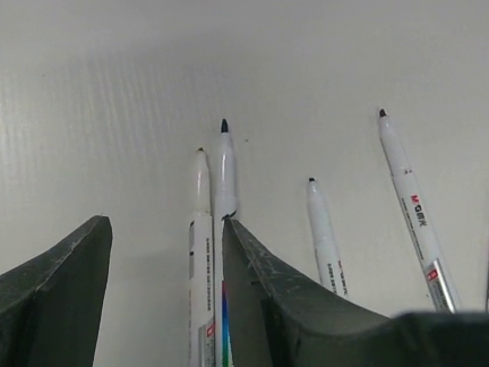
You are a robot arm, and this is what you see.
I need to center on the pen @ (439, 283). Shift left or right?
right

How much further along its pointing direction must the tool tip go to reach the level of the pen @ (439, 283)? [millimetres] A rough figure will do. Leave out the unit.
14

